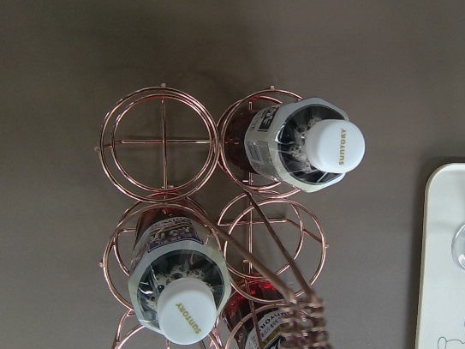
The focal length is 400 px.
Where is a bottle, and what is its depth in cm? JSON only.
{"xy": [180, 279], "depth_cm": 22.2}
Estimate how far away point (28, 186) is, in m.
0.391
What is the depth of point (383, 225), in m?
0.467
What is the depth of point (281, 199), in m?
0.438
